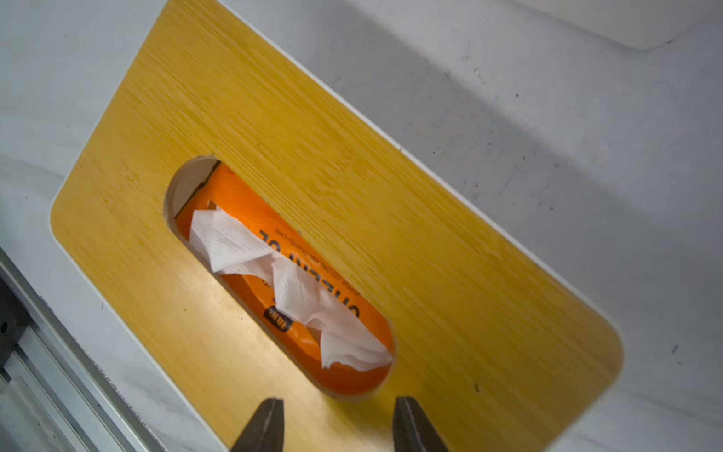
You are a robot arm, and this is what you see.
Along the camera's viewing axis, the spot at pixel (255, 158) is 0.12 m out.
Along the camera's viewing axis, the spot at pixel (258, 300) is 0.13 m out.
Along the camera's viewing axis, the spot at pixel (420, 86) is 0.21 m out.
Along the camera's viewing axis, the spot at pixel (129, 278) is 0.13 m out.
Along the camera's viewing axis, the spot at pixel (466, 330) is 0.10 m out.
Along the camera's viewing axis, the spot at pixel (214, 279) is 0.12 m out.
